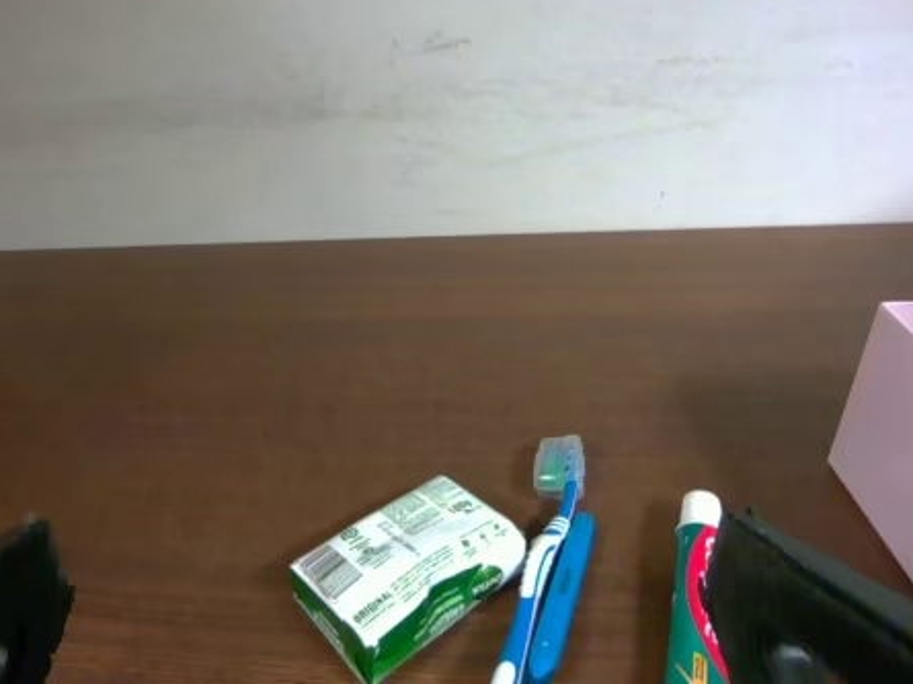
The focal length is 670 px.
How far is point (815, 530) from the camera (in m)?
0.299
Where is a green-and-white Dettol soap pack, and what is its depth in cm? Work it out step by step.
Location: (401, 574)
Opposite edges: (324, 631), (486, 506)
Size in pixels = √((486 − 324)² + (631 − 506)²) = 205 px
Real size ≈ 8.4 cm
Distance = focal length × real size / size in pixels = 670 × 8.4 / 205 = 27.5 cm
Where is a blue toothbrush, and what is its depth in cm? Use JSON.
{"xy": [561, 459], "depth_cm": 33.3}
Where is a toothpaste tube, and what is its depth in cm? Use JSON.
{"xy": [692, 652], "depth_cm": 23.8}
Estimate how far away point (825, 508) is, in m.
0.310
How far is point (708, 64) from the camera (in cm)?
53.2
